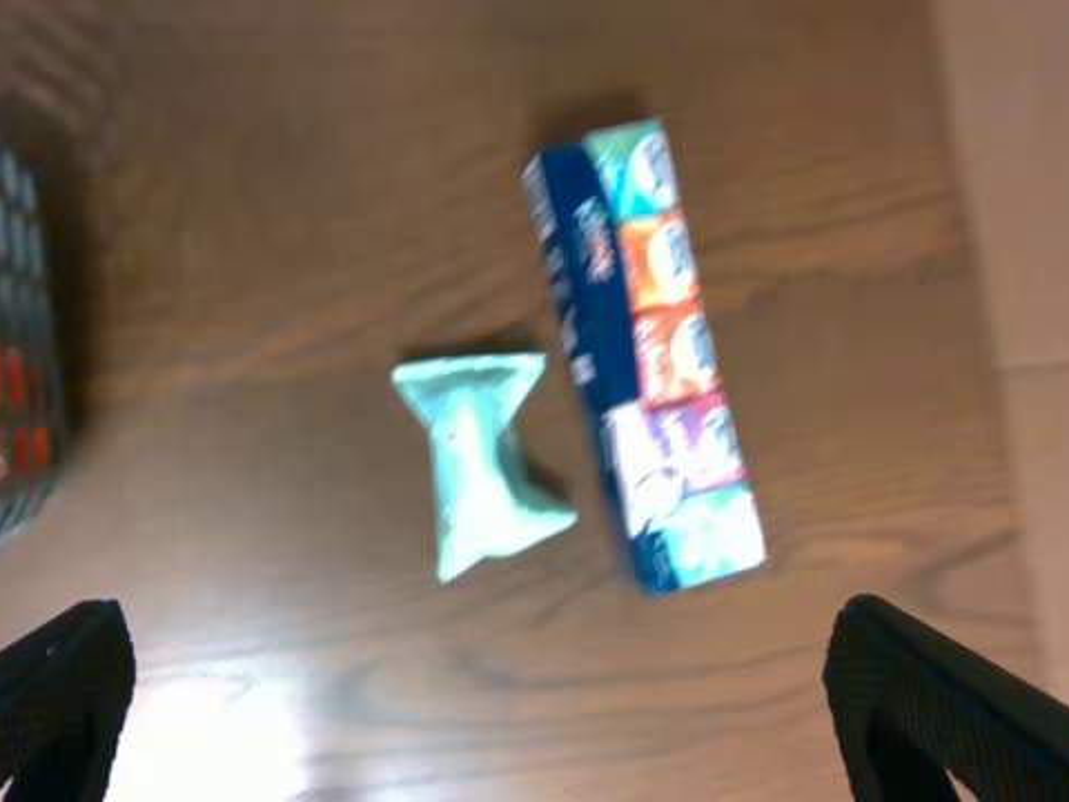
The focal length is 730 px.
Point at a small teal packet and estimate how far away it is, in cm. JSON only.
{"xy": [482, 466], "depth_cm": 41.0}
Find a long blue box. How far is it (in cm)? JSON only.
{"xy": [649, 359], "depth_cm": 40.8}
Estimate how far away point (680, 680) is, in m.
0.46
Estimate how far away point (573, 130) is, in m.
0.47
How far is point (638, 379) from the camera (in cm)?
40.7
